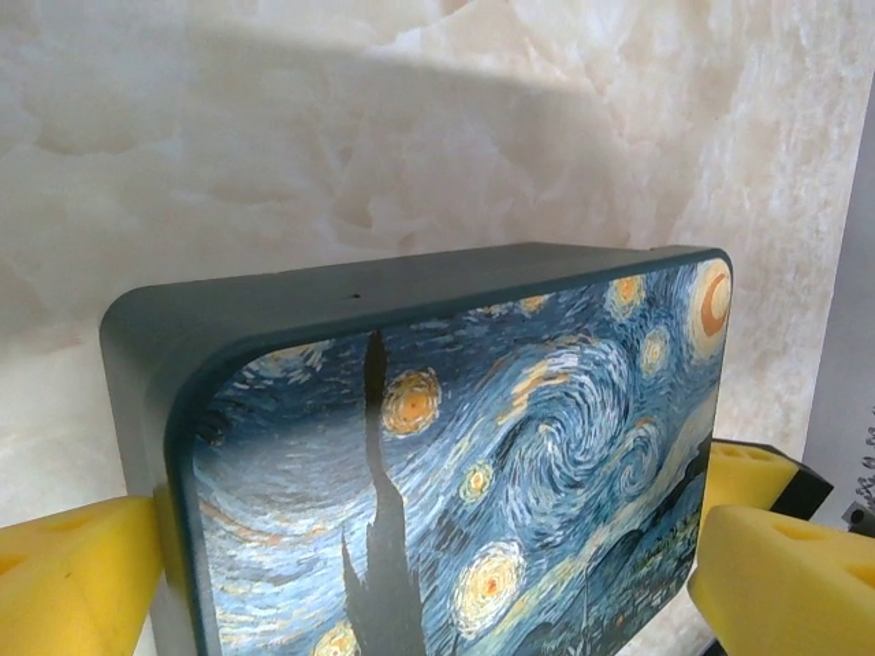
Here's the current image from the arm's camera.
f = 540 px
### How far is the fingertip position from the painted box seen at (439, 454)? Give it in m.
0.014 m

